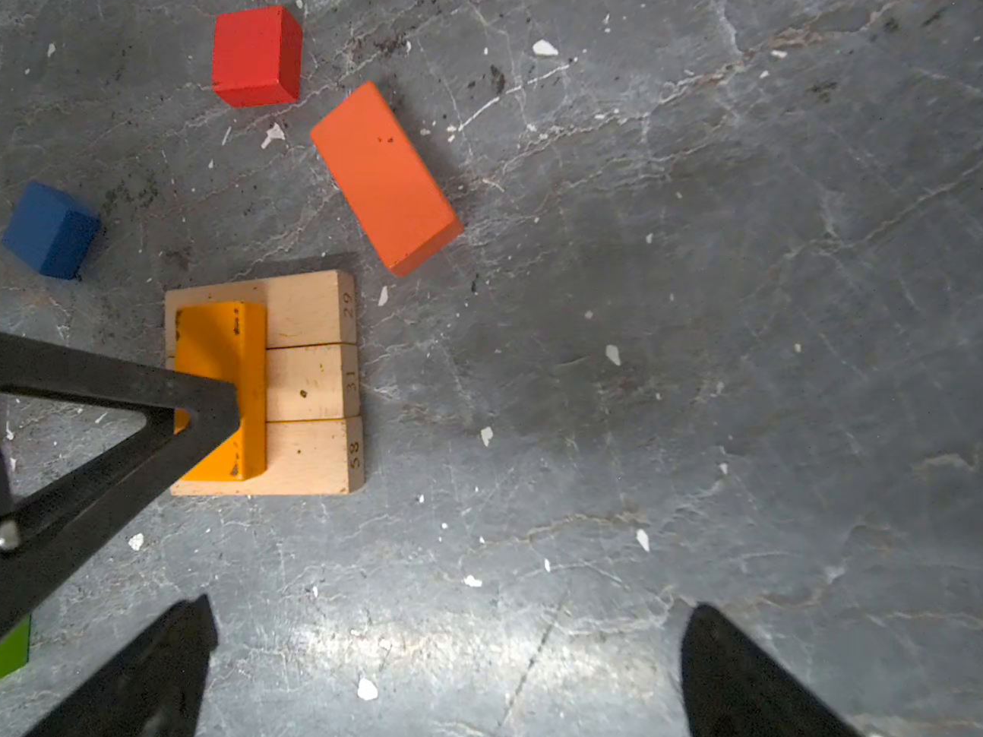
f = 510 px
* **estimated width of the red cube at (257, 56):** 3.4 centimetres.
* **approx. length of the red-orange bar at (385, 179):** 6.2 centimetres.
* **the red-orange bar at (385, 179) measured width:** 3.0 centimetres.
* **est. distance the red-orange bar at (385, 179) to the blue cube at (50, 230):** 15.1 centimetres.
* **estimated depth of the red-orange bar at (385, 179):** 18.0 centimetres.
